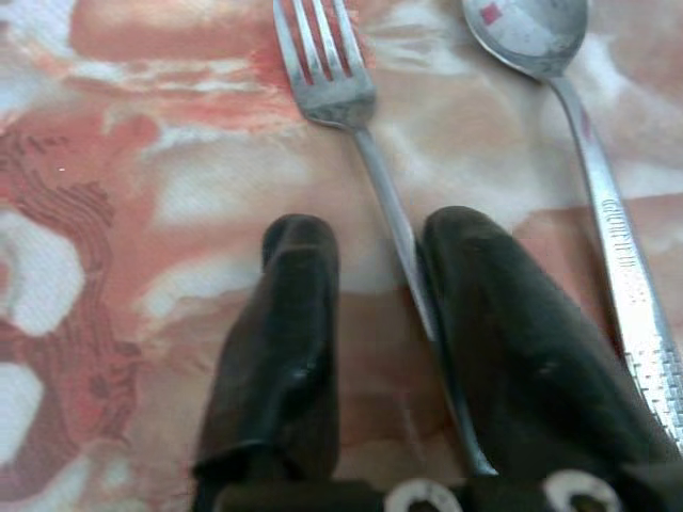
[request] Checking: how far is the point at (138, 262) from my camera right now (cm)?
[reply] Somewhere near 10.4 cm.
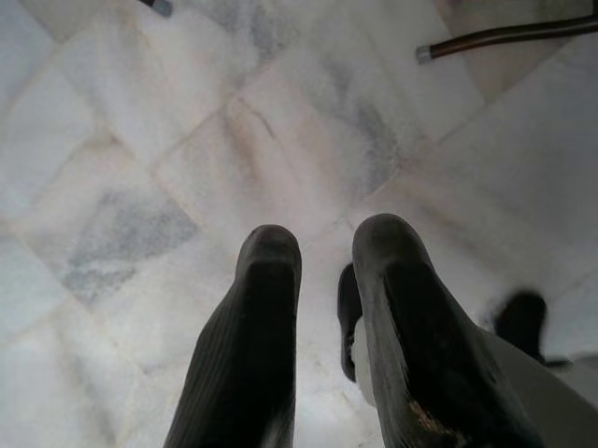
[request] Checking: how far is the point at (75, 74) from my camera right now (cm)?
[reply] Somewhere near 67.3 cm.
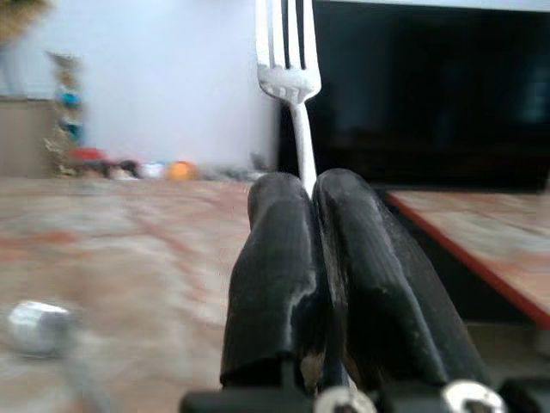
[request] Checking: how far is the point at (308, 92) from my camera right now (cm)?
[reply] Somewhere near 12.1 cm.
